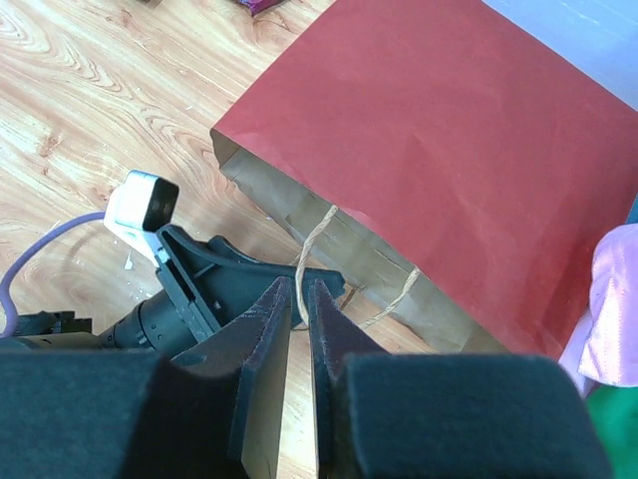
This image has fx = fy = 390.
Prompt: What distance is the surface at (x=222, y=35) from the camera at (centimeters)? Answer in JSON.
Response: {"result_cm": 47.4}

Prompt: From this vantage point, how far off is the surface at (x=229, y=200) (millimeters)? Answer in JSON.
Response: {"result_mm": 435}

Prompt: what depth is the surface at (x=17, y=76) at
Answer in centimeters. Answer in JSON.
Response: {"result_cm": 44.9}

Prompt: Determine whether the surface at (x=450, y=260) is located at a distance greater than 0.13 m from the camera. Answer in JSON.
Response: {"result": true}

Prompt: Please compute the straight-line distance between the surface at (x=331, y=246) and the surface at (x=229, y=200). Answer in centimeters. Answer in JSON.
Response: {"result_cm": 12.5}

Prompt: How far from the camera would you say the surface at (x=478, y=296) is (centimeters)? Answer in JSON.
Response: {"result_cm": 27.0}

